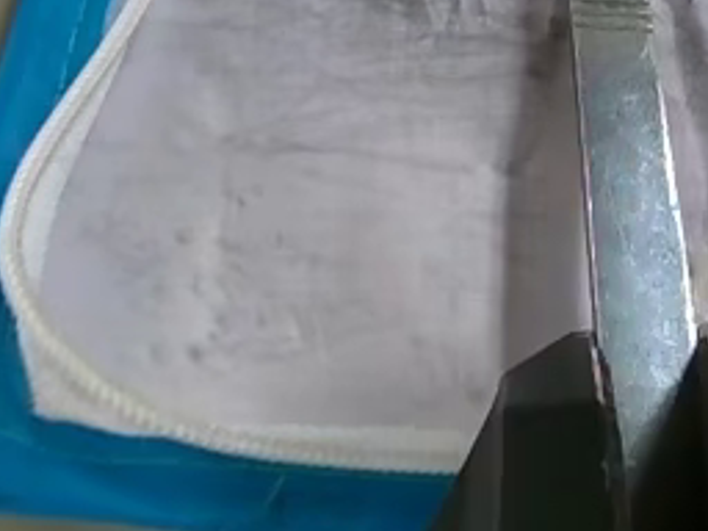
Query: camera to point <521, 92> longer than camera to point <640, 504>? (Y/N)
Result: Y
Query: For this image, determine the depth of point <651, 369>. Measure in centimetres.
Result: 10 cm
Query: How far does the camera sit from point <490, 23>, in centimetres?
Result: 13 cm
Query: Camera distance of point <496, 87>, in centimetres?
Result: 12 cm
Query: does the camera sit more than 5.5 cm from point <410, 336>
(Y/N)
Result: Y
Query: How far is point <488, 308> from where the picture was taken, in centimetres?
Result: 12 cm
